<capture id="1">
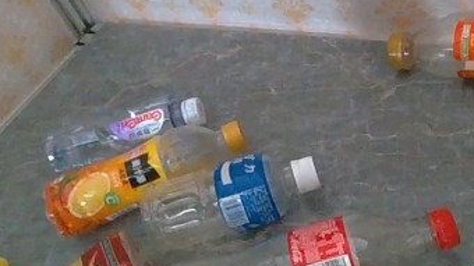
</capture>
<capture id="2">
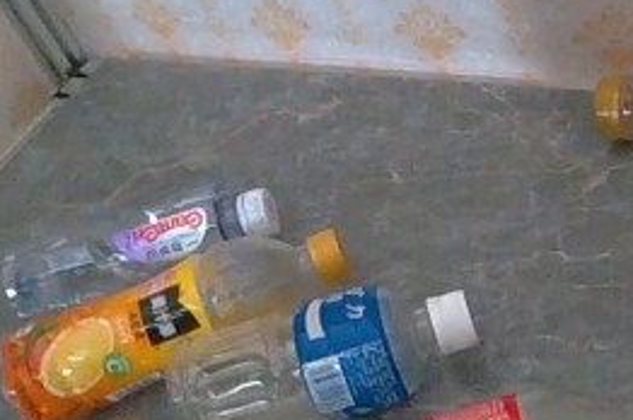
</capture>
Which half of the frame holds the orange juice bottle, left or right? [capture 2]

Left

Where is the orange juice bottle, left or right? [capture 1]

Left

